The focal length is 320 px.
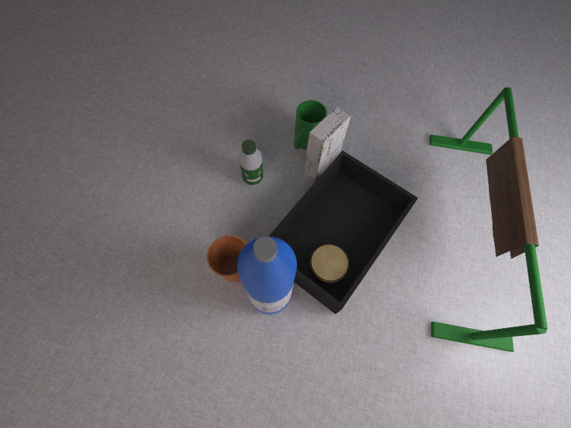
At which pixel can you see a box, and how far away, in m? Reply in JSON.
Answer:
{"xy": [325, 144], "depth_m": 0.636}

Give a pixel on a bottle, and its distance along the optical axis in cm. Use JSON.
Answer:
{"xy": [251, 164], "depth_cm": 70.0}

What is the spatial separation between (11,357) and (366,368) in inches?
27.17

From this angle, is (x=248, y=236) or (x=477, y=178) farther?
(x=477, y=178)

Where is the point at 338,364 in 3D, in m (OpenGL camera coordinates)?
(0.105, -0.296, -0.634)

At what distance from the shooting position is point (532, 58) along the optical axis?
1002 millimetres

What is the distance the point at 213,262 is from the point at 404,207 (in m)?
0.45

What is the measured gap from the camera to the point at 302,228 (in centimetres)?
74.7

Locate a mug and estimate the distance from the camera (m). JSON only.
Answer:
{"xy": [308, 115], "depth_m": 0.822}

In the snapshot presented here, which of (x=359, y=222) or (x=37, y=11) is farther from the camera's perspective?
(x=37, y=11)

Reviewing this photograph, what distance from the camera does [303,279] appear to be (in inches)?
24.67

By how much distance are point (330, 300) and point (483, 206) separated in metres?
0.47

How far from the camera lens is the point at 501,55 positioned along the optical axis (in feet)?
3.29

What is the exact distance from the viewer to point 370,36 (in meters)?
1.02

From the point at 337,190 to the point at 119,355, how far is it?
0.59 metres

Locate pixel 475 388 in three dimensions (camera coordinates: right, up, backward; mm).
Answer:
(367, -337, -623)

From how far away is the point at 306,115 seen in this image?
821 millimetres

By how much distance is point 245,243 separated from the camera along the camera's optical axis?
62.1cm

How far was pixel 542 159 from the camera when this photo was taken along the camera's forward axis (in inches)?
33.31

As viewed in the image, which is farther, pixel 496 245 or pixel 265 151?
pixel 265 151
